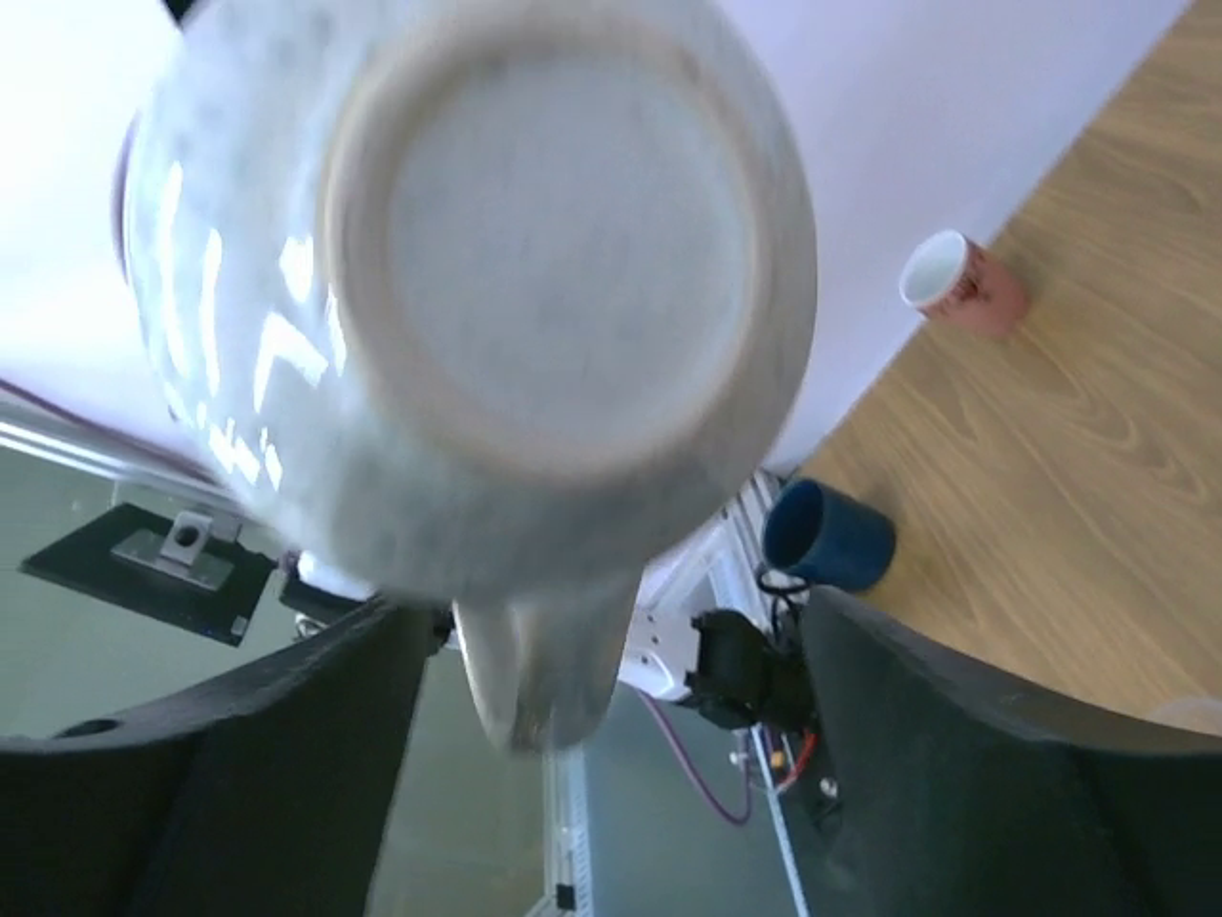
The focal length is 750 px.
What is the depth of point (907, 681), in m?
0.09
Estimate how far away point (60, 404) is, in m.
0.76
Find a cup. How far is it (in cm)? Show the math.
Pixel: (951, 277)
Endpoints: (914, 254), (1014, 324)
Size in pixels = sqrt((1014 - 914)^2 + (324 - 254)^2) = 122 px
Actual size: about 10.2 cm
Depth = focal length * actual size / size in pixels = 750 * 10.2 / 122 = 62.7 cm
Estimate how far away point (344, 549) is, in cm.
9.9
